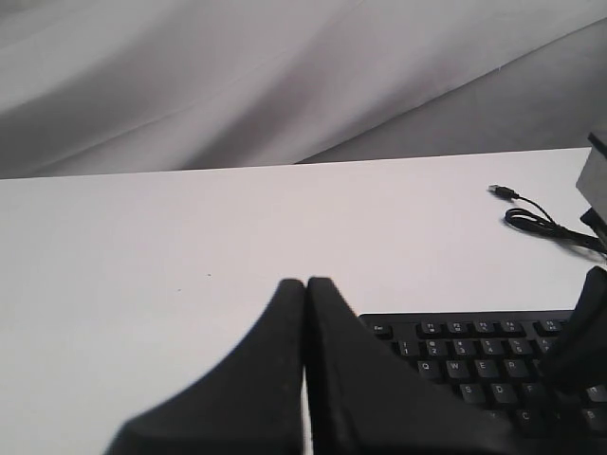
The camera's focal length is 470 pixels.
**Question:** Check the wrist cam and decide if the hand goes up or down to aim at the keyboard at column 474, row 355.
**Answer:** Down.

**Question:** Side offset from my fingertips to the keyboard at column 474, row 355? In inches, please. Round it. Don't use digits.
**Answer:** Right by five inches.

